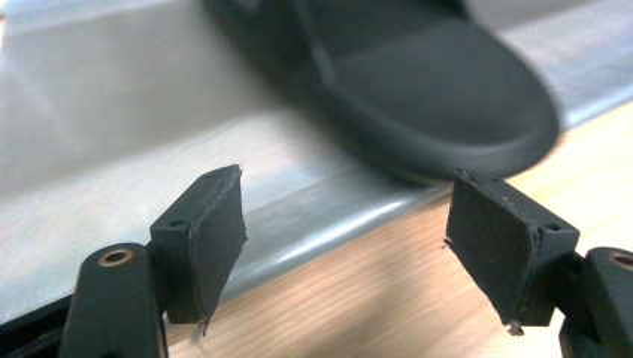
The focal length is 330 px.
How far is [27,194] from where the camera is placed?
14.0 centimetres

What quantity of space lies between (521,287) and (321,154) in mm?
101

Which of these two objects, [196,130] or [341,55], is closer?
[341,55]

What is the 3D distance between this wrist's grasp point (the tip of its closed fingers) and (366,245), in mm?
26

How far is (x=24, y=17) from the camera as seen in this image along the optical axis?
22.3 centimetres

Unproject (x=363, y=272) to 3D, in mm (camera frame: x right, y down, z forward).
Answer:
(18, 35, 123)

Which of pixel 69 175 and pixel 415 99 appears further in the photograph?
pixel 69 175

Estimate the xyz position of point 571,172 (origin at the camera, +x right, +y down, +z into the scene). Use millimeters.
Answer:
(118, -3, 149)

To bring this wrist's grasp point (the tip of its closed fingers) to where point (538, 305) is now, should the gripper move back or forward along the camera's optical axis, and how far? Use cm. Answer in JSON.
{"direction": "back", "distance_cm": 4.8}

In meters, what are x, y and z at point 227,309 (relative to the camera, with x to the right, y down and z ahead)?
(-0.032, 0.046, 0.115)

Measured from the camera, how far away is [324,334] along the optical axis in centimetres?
11.0

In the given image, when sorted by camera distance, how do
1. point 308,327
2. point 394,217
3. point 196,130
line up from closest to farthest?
1. point 308,327
2. point 394,217
3. point 196,130

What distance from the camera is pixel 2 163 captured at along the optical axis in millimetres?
151

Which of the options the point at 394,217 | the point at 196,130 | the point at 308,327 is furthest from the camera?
the point at 196,130

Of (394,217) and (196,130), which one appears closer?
(394,217)

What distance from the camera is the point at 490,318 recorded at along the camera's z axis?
0.113 meters

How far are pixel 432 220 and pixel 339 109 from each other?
2.36 inches

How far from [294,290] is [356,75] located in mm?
88

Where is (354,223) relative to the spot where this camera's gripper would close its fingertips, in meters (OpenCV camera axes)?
(0.005, 0.010, 0.014)

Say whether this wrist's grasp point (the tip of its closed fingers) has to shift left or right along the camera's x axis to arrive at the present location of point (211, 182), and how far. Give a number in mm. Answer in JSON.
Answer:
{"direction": "left", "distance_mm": 38}

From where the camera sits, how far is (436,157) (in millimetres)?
111

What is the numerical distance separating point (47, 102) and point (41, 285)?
0.358ft

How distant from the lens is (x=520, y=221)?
64 mm

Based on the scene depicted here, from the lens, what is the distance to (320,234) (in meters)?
0.125

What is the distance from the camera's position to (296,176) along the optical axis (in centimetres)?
14.4

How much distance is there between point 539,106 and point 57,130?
21.9 centimetres

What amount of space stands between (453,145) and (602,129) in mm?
115
